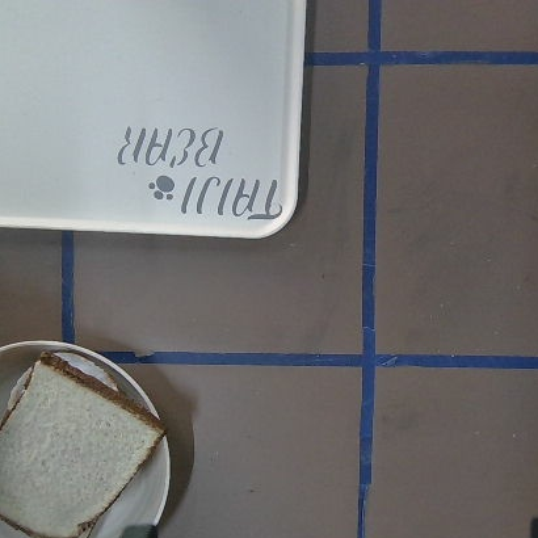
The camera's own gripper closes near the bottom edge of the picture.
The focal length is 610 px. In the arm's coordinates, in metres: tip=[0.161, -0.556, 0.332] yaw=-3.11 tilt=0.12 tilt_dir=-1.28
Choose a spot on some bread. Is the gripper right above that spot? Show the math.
Bread: at (72, 440)
Spot straight below the gripper: (325, 388)
Gap right in the picture ≈ -0.191 m
Gap up in the picture ≈ -0.031 m
Picture right, in the arm's axes = (cos(yaw), sin(yaw)) = (cos(-3.11), sin(-3.11)) = (-1.000, -0.032)
Picture up, in the arm's axes = (-sin(yaw), cos(yaw)) = (0.032, -1.000)
Move = gap right * picture right + gap up * picture up = -0.191 * (-1.000, -0.032) + (-0.031) * (0.032, -1.000) = (0.190, 0.037) m
Goal = tip + move = (0.161, -0.556) + (0.190, 0.037) = (0.351, -0.519) m
Length of the move = sqrt(0.190^2 + 0.037^2) = 0.194 m
Lined up (within 0.02 m)? 0.194 >= 0.02, so no
